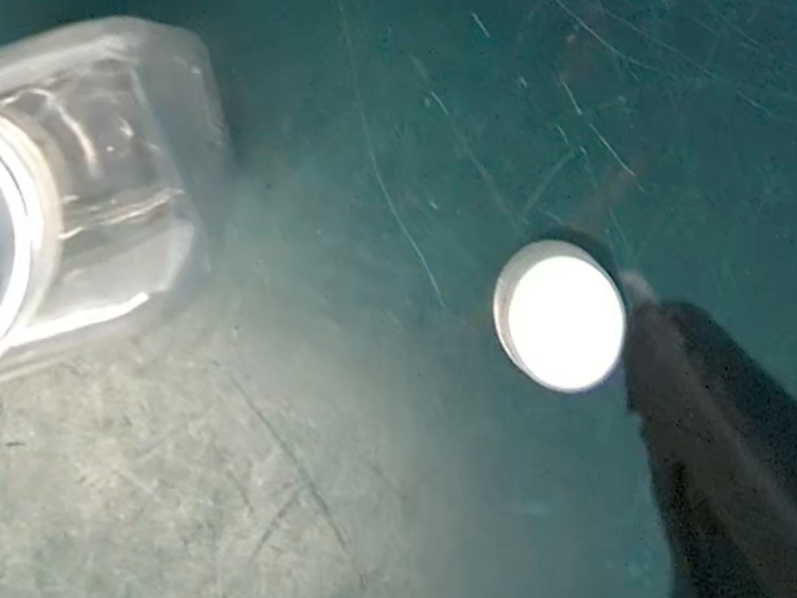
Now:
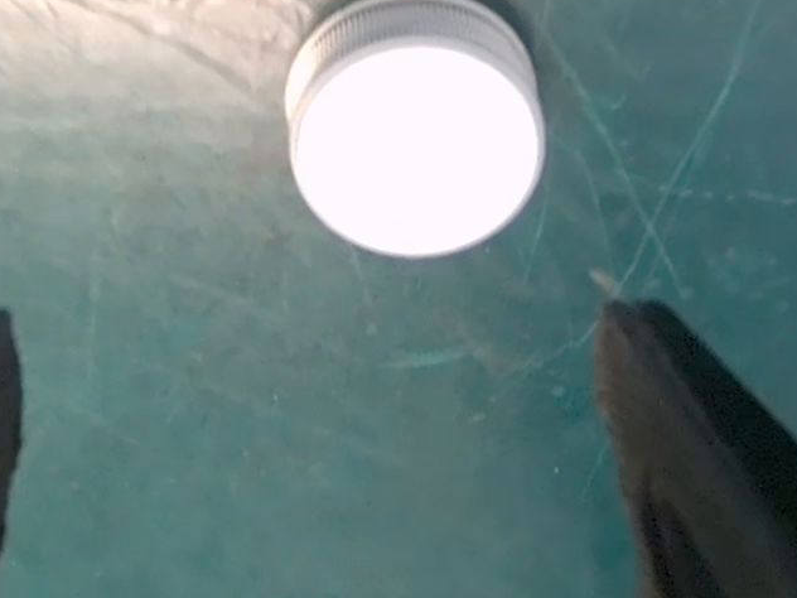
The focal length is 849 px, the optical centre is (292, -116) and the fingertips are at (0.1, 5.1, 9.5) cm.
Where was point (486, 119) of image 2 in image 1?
[592, 308]
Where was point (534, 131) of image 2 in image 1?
[621, 327]
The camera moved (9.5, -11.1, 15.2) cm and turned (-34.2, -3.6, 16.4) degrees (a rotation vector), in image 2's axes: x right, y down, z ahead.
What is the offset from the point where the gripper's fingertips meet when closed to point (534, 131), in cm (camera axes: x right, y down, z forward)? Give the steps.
In image 1: (621, 327)
Lens distortion: small, but non-square pixels can throw off triangulation
Depth by eye ≈ 12.9 cm
Right of the camera ≈ 3.7 cm
Down from the camera ≈ 3.5 cm
Offset = (right, down, depth) - fingertips = (3.7, 3.5, 12.9) - (0.1, 5.1, 9.5) = (3.6, -1.6, 3.4) cm
Between the fingers? no
